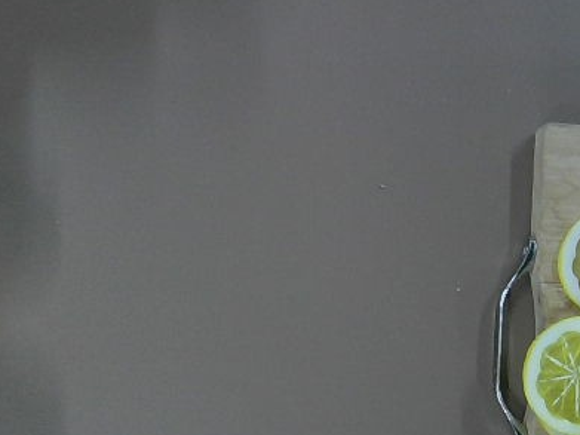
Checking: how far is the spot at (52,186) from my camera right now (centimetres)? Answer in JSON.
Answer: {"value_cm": 37.9}
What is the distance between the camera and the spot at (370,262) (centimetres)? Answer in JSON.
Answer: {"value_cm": 37.1}
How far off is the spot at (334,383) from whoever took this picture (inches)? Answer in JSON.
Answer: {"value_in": 14.3}
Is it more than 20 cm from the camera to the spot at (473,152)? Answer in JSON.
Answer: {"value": true}
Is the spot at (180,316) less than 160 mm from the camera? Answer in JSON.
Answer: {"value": false}
